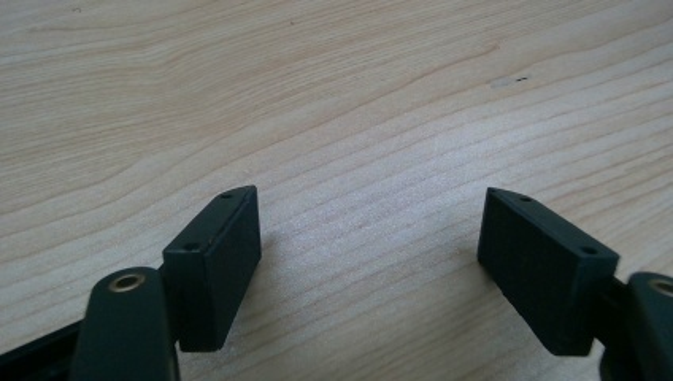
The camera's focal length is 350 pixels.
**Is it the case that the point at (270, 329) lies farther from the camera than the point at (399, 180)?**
No

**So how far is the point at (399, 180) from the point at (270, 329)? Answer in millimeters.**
63

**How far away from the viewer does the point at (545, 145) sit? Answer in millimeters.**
128

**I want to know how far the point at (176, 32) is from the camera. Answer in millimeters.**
159

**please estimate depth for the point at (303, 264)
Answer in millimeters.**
106

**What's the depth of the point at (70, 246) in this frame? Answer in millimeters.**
108

